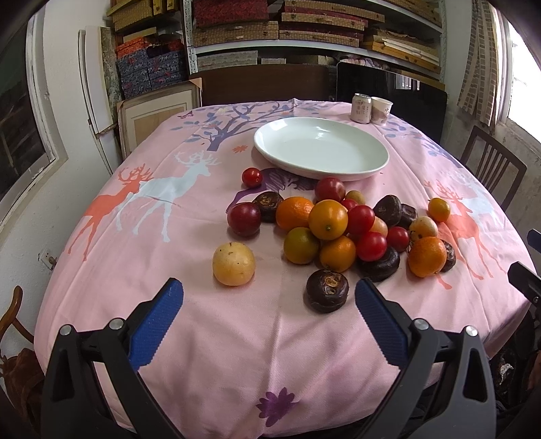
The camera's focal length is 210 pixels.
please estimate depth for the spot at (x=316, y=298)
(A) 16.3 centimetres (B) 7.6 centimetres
A
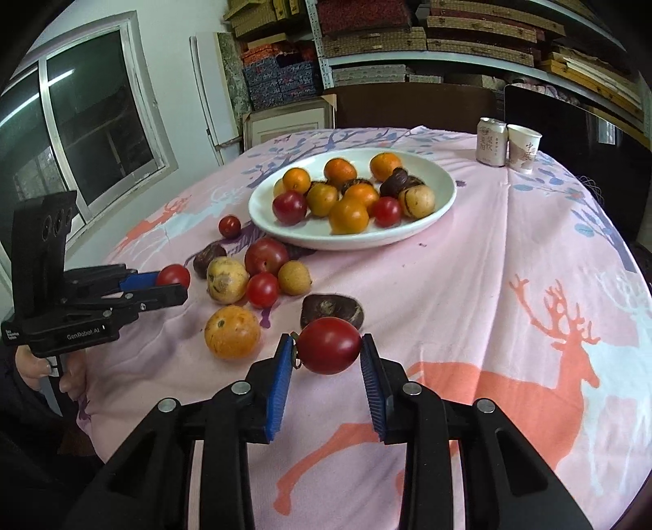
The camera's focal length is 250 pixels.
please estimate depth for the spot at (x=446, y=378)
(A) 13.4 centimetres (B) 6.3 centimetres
A
